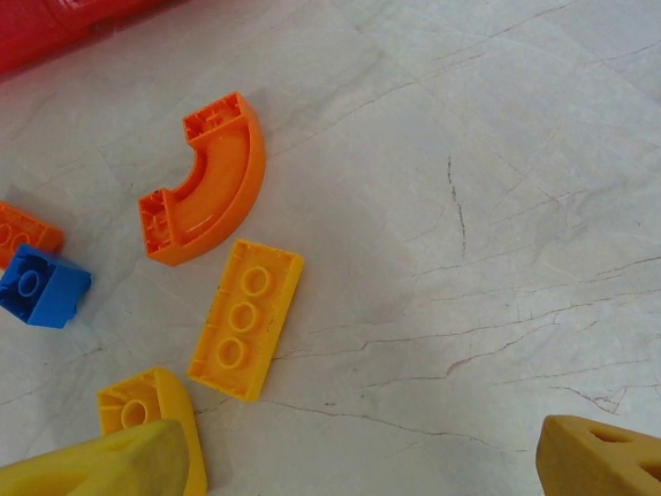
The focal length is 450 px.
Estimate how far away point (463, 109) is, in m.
0.198
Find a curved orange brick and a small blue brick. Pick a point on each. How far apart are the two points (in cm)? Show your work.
Curved orange brick: pixel (191, 219), depth ≈ 21.2 cm
Small blue brick: pixel (40, 288), depth ≈ 21.9 cm
Offset across the image ≈ 8.4 cm
Depth offset = 21.9 − 21.2 = 0.7 cm
Distance = √(offset across the image² + depth offset²) = √(8.4² + 0.7²) = 8.4 cm
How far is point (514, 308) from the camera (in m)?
0.172
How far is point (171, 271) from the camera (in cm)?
22.4
